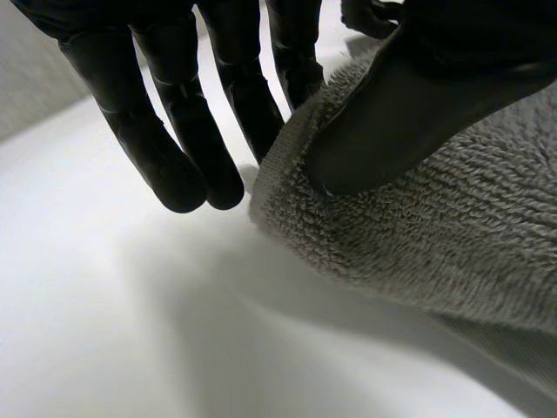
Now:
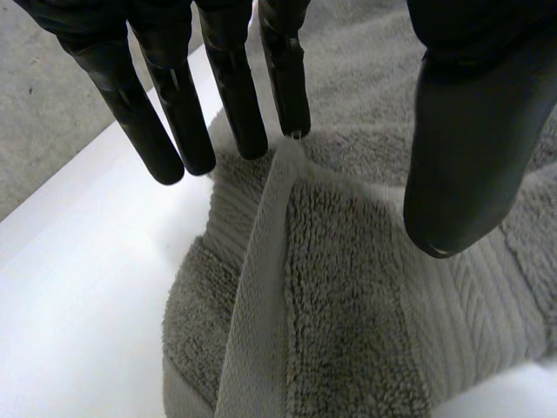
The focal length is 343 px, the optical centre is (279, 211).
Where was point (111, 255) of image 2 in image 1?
out of view
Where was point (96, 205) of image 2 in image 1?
out of view
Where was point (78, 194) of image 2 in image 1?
out of view
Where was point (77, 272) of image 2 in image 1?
out of view
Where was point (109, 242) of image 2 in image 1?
out of view
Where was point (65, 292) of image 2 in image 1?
out of view
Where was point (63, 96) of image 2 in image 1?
out of view
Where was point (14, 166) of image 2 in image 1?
out of view
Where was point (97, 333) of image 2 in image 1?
out of view
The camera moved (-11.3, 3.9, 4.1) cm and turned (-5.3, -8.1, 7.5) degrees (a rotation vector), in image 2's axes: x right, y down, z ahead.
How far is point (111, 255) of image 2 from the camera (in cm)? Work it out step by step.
In image 1: out of view, so can't triangulate
Depth by eye ~ 27.8 cm
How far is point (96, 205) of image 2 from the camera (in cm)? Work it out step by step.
In image 1: out of view, so can't triangulate
Depth by eye ~ 35.6 cm
